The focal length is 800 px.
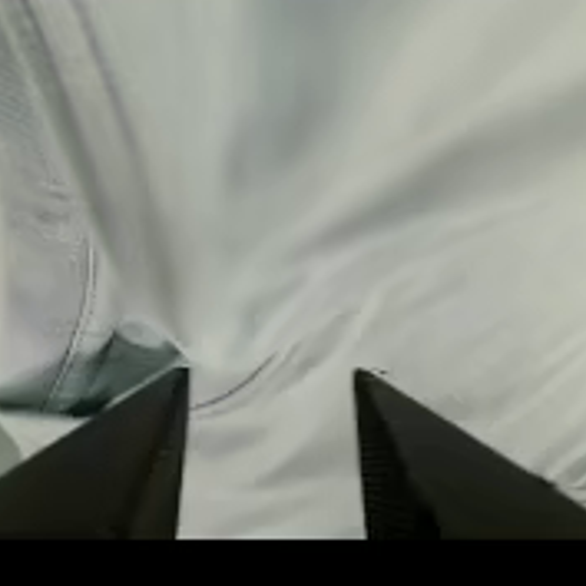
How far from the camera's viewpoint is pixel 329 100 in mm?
196

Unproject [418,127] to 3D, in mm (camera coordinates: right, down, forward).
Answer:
(34, -45, 213)

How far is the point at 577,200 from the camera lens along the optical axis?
26.2 cm

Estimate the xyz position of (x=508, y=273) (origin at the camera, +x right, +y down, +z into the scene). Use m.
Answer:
(0.074, -0.007, 0.273)

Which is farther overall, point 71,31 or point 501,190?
point 501,190

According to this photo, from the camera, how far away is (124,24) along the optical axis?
16.4 cm

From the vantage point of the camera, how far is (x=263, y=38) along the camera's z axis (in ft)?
0.58

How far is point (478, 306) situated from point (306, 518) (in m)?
0.12

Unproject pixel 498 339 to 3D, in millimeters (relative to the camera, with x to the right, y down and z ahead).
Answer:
(76, 17, 297)

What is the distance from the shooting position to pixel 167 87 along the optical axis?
0.581 ft

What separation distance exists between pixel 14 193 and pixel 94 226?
0.02 metres

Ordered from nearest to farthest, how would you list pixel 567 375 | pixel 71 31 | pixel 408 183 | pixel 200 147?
pixel 71 31
pixel 200 147
pixel 408 183
pixel 567 375

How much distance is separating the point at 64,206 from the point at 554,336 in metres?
0.20

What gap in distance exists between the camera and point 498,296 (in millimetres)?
279

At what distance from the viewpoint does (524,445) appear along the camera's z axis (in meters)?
0.36

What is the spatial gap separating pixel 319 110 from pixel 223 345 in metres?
0.08

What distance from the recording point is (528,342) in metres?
0.31

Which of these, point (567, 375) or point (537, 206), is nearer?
point (537, 206)

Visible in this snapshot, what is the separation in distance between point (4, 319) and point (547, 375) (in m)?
0.22

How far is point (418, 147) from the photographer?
0.716ft

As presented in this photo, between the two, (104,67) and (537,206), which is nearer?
(104,67)

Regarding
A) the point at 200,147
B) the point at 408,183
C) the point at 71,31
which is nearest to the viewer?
the point at 71,31

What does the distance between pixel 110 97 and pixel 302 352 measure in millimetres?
113
